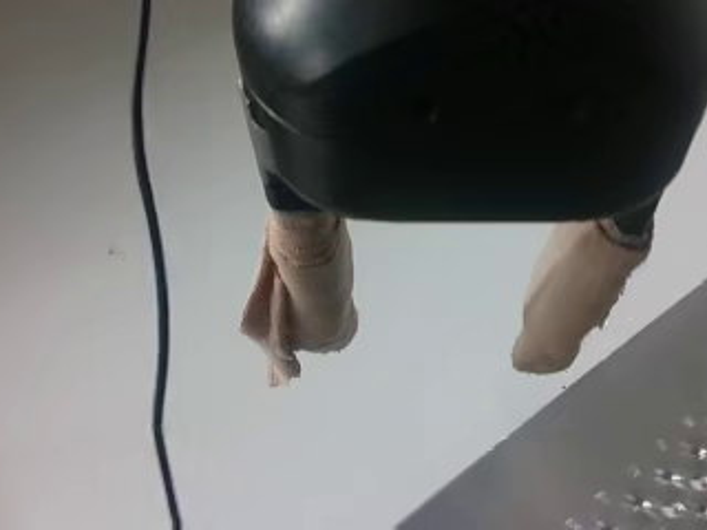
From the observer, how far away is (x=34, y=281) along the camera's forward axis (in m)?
1.309

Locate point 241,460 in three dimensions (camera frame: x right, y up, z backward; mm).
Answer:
(-176, -310, -1072)

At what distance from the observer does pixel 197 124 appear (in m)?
1.536

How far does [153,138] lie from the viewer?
1524 mm

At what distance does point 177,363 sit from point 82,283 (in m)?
0.266

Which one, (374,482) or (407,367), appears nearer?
(374,482)

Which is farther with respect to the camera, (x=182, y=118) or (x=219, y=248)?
(x=182, y=118)

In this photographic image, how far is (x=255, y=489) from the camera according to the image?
1048mm

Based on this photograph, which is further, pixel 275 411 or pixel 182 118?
pixel 182 118

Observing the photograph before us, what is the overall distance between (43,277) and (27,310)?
0.074 metres

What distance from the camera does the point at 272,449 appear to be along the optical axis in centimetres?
107.8

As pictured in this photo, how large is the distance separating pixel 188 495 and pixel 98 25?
128.2 cm

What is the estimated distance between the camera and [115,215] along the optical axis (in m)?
1.389

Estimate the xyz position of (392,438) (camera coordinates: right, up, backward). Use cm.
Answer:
(6.3, -28.2, -108.2)

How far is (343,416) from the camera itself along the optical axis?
43.47 inches

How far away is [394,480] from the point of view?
1.047 m

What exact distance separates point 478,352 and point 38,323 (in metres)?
0.785
